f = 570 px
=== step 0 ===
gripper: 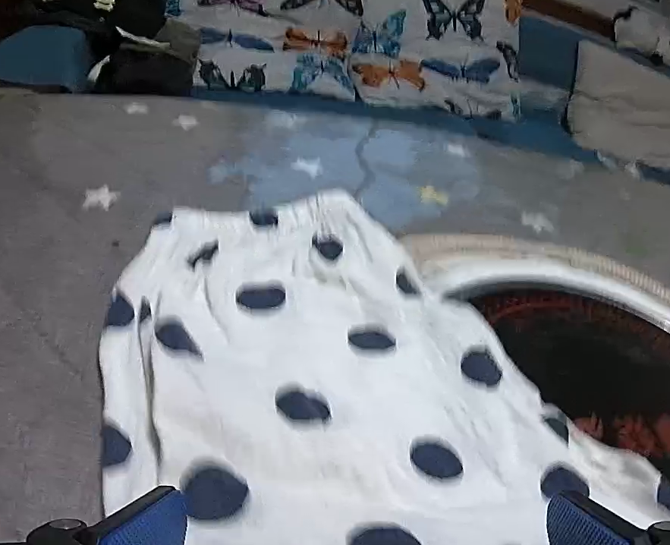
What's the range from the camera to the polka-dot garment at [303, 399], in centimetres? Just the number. 19.5
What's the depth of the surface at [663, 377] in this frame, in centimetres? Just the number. 25.9
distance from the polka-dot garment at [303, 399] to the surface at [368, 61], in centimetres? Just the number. 168.7
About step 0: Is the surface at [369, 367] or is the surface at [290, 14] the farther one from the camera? surface at [290, 14]
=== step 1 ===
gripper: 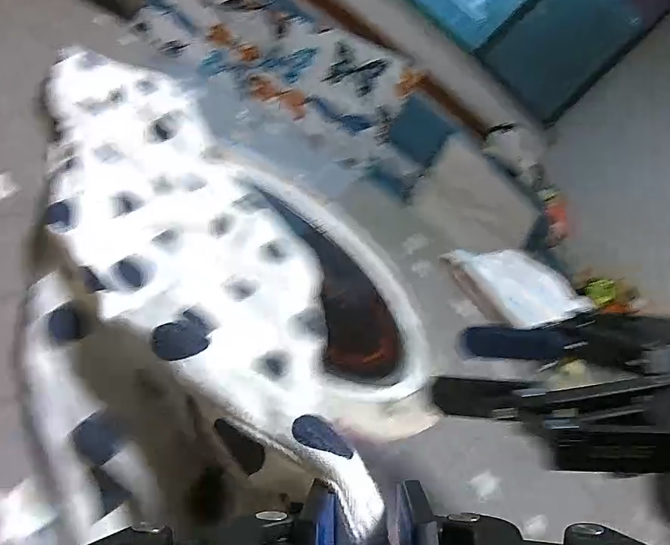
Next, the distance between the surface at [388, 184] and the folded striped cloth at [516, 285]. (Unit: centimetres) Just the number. 161.6
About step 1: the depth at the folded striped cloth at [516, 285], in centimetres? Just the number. 78.3
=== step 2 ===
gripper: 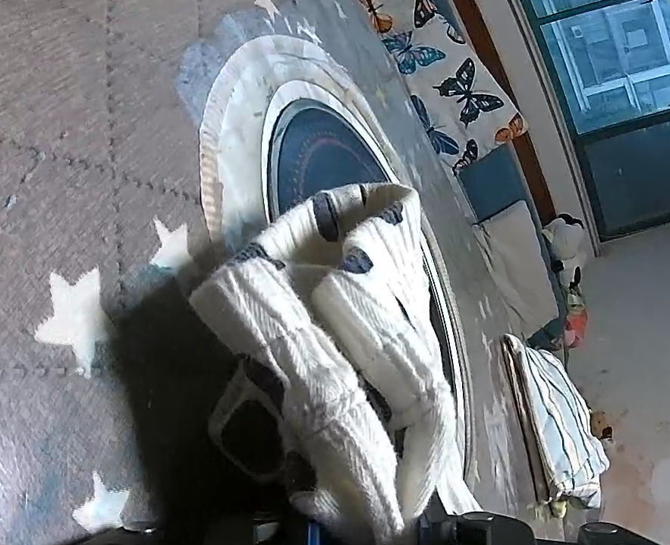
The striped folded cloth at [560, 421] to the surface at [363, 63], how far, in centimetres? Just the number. 46.5
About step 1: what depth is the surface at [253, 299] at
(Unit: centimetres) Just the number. 32.9
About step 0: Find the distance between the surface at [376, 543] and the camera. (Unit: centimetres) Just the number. 15.5
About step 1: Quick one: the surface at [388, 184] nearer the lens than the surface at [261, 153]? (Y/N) N
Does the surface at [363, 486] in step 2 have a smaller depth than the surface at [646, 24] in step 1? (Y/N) Y
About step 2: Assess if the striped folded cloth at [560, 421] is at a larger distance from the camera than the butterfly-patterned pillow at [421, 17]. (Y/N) N
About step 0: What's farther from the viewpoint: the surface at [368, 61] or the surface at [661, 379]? surface at [368, 61]
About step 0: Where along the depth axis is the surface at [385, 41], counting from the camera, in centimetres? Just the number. 172.0
